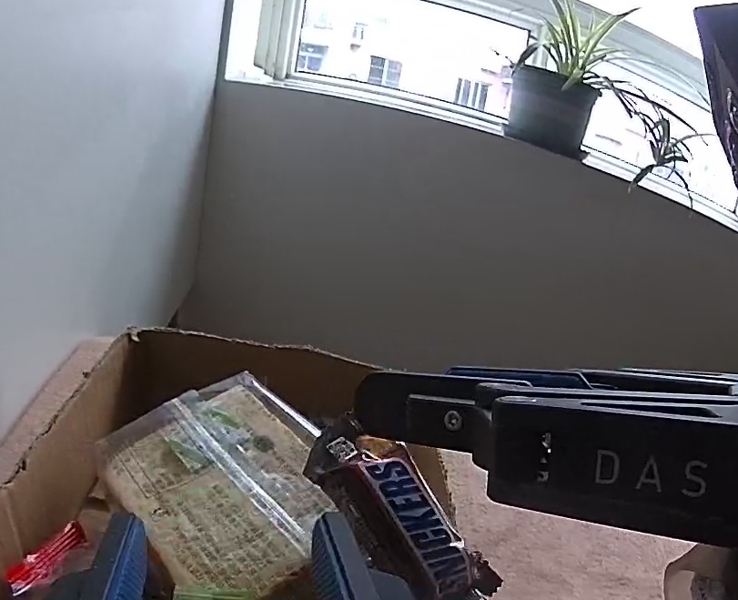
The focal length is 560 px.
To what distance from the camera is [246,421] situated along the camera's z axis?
233 mm

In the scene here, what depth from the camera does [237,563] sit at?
16.9 cm

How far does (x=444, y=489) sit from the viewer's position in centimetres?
23.7

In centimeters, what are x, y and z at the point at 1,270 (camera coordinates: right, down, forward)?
(-19.5, -2.2, 25.6)

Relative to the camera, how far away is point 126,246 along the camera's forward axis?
1.573 ft

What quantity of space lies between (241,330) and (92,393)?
0.635 m

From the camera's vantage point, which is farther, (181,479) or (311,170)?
(311,170)

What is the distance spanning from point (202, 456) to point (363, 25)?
4.877 feet

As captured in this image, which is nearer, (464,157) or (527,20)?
(464,157)

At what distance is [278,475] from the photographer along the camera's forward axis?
20.5 centimetres

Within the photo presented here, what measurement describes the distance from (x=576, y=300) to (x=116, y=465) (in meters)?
0.822

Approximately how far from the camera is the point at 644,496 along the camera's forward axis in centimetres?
7.6

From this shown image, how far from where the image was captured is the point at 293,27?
4.539 ft

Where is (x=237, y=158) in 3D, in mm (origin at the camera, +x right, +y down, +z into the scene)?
(-181, -207, 779)

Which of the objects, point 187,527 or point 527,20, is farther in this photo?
point 527,20

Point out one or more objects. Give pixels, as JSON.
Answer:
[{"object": "clear-wrapped cracker pack", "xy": [222, 480]}]

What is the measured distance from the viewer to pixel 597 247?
0.858 metres

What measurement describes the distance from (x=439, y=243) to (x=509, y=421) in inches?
30.01
